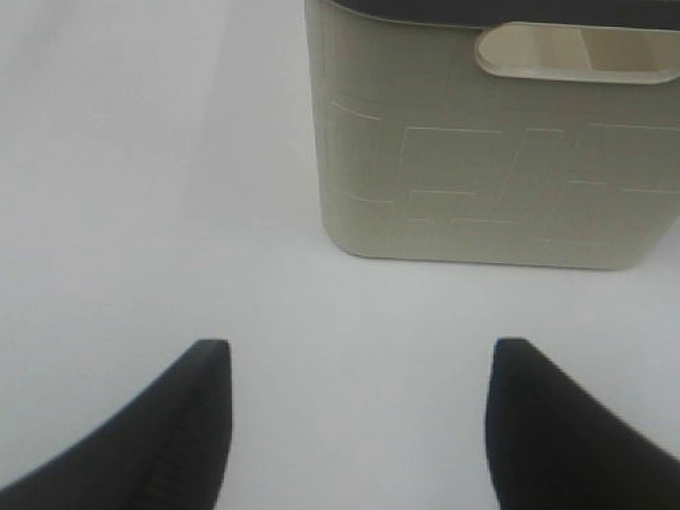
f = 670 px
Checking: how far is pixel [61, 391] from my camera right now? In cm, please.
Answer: 38.1
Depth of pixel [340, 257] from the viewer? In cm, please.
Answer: 43.5
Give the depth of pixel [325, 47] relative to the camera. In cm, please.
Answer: 29.3
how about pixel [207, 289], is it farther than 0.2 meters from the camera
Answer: yep
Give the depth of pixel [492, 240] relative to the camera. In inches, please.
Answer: 15.9
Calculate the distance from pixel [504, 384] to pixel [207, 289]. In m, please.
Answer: 0.328
